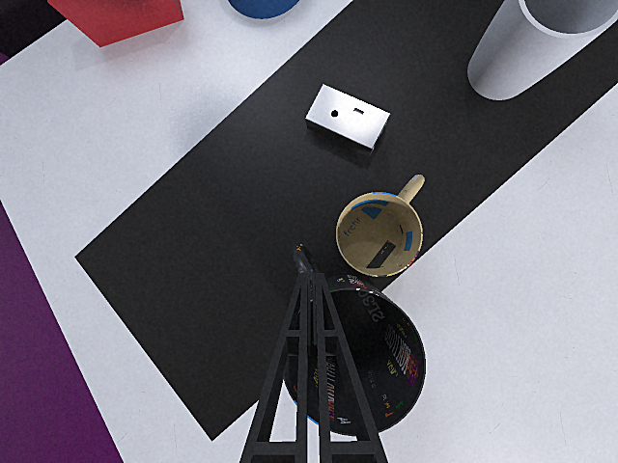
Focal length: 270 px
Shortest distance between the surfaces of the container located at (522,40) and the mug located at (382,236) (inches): 4 in
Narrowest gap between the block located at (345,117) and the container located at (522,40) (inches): 4 in
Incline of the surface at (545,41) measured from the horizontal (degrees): 90 degrees
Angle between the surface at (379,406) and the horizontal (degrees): 90 degrees
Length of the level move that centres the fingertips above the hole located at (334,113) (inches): 6 in
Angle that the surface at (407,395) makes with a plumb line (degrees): 0 degrees
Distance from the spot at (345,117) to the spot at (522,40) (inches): 6 in
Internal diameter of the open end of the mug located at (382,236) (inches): 3 in
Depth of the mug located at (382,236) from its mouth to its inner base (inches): 2 in
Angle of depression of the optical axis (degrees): 83 degrees
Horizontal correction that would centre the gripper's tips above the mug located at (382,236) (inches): 2 in
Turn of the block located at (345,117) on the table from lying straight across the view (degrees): 28 degrees
